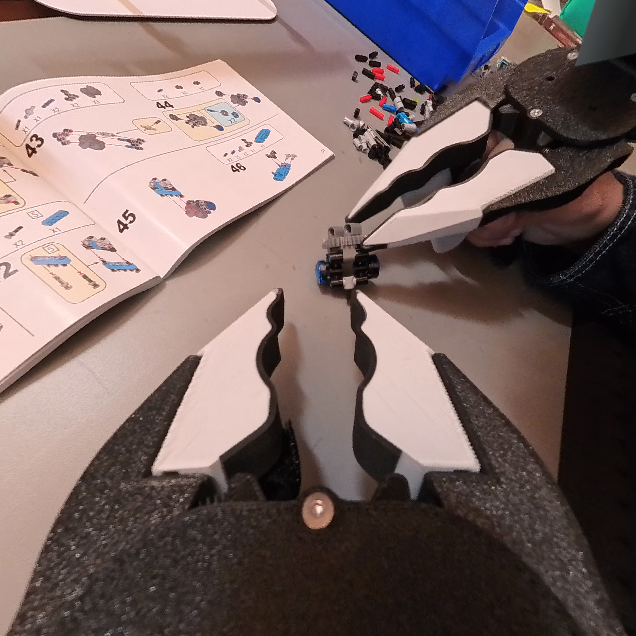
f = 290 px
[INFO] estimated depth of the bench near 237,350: 9.5 cm
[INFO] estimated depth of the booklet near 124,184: 16.3 cm
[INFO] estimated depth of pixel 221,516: 5.0 cm
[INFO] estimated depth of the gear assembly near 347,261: 18.1 cm
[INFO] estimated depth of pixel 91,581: 4.5 cm
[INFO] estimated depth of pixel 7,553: 10.4 cm
